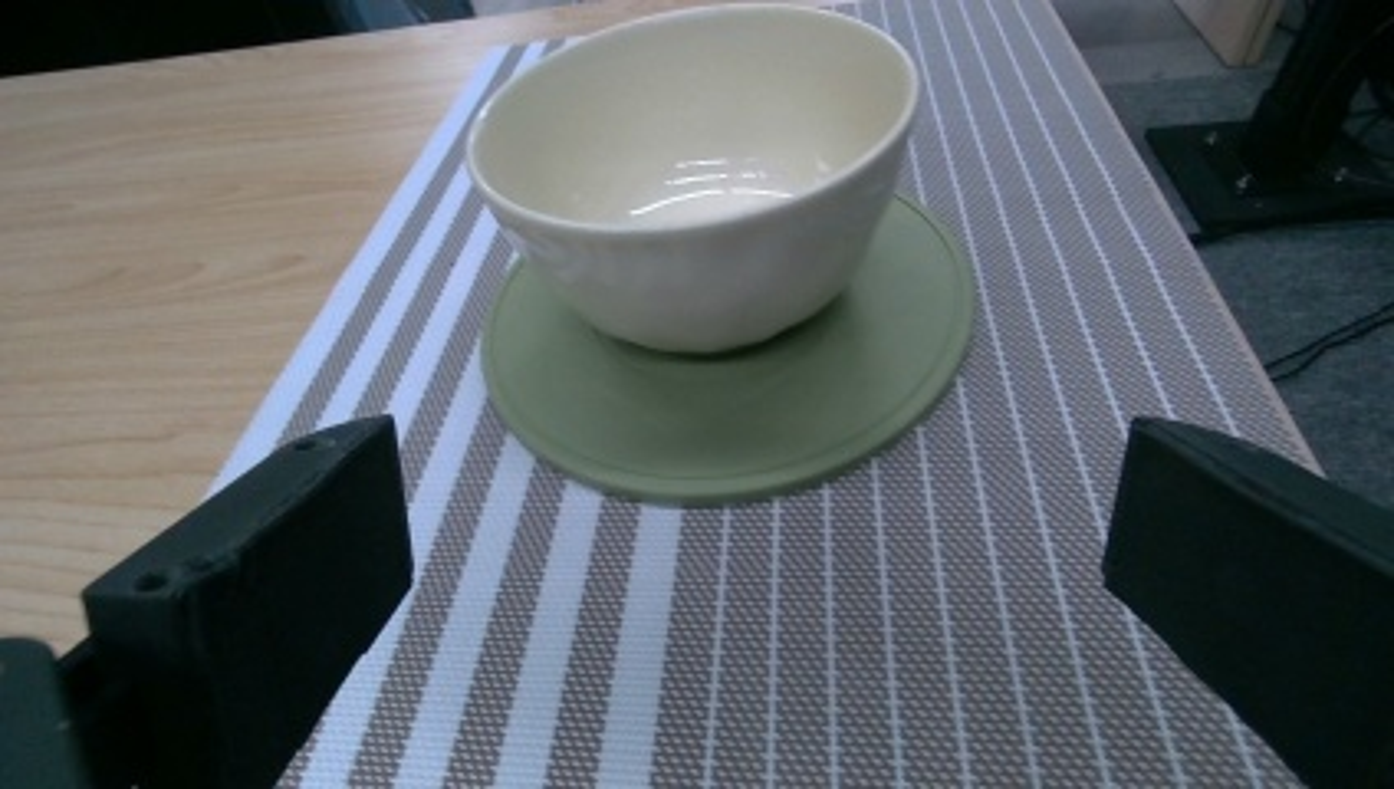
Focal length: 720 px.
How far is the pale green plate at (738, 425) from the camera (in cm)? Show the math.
True span ≈ 14.4 cm
Edge pixels: (493, 405), (970, 325)
Apparent span = √((970 - 493)² + (405 - 325)²) = 484 px
Depth = focal length × true span / apparent span = 720 × 14.4 / 484 = 21.4 cm
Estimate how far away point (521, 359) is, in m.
0.23
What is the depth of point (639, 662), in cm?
16.5
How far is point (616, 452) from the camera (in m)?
0.20
